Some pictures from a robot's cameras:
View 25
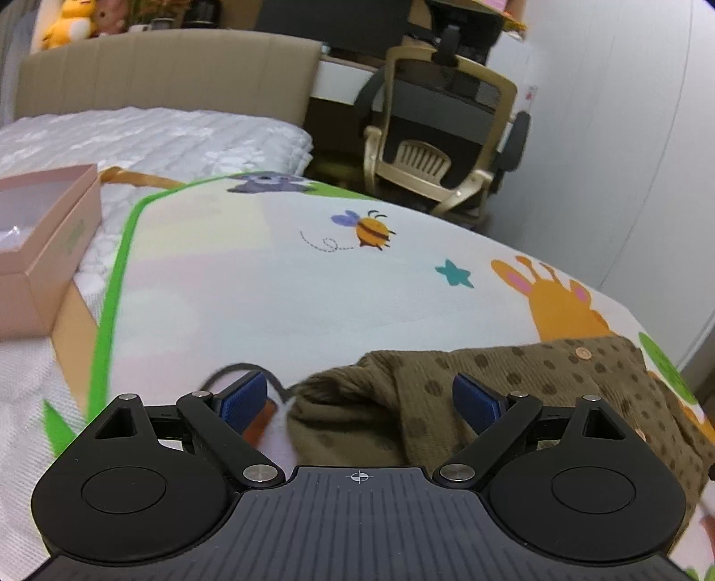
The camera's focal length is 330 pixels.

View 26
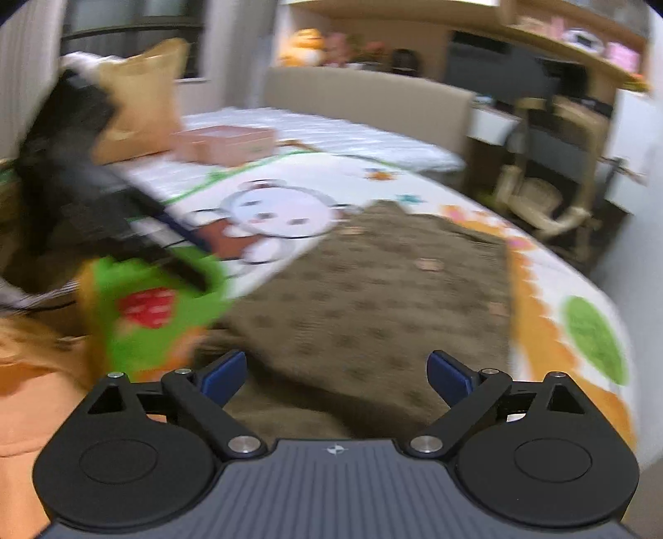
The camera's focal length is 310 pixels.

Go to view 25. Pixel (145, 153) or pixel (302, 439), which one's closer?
Pixel (302, 439)
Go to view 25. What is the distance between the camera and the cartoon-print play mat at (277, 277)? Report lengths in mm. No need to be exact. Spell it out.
Two hundred sixty-seven millimetres
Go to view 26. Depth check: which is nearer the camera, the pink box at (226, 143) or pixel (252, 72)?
The pink box at (226, 143)
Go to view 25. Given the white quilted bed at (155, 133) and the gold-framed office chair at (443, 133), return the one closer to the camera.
The white quilted bed
